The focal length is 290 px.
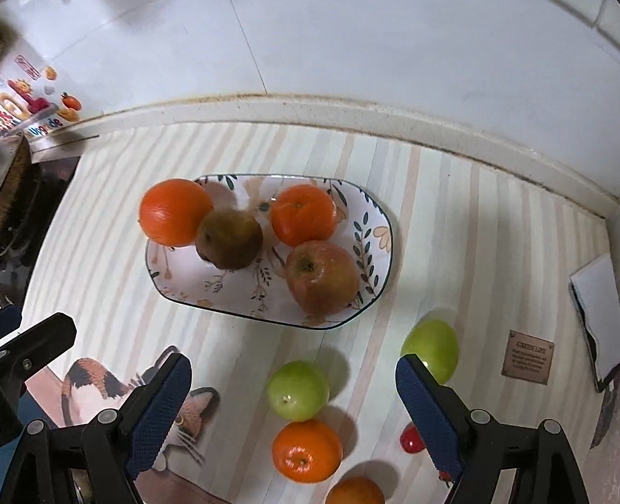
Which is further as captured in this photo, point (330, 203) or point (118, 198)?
point (118, 198)

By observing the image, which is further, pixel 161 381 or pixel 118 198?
pixel 118 198

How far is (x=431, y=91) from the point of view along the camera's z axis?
267 mm

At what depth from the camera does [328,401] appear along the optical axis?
0.246 m

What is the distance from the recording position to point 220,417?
9.89 inches

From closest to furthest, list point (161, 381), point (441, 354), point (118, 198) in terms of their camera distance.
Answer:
1. point (161, 381)
2. point (441, 354)
3. point (118, 198)

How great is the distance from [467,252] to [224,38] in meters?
0.369

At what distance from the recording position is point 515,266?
0.266 metres

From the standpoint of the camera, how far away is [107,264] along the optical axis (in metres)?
0.341

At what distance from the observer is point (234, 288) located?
290mm

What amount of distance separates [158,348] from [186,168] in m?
0.252

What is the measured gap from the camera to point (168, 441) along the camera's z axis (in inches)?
9.61

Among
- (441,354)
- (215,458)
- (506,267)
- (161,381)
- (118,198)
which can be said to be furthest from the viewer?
(118,198)

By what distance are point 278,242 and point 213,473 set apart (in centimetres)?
26.8

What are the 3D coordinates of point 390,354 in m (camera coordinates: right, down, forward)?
(0.079, 0.097, 0.255)

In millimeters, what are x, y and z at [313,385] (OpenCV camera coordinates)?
(4, 105, 210)

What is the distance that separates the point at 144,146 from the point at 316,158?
311mm

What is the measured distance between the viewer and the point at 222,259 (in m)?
0.249

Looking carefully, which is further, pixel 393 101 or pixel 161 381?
pixel 393 101

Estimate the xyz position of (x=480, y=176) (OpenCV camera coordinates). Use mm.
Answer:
(217, -101, 310)

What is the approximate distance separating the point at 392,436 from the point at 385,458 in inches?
0.95

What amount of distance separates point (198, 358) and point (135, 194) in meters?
0.275

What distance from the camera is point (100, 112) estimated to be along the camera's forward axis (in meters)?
0.417
